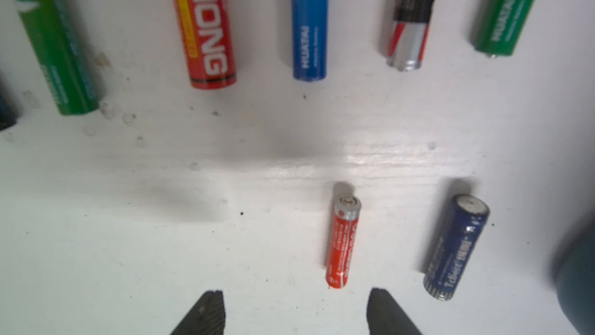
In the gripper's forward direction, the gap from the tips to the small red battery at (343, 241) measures 0.021 metres.
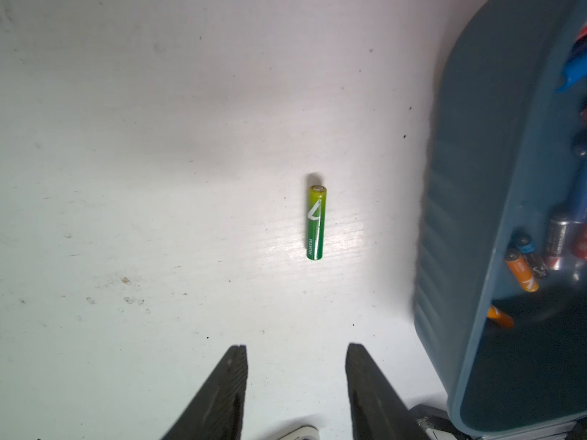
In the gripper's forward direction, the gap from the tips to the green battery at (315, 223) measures 0.062 metres.
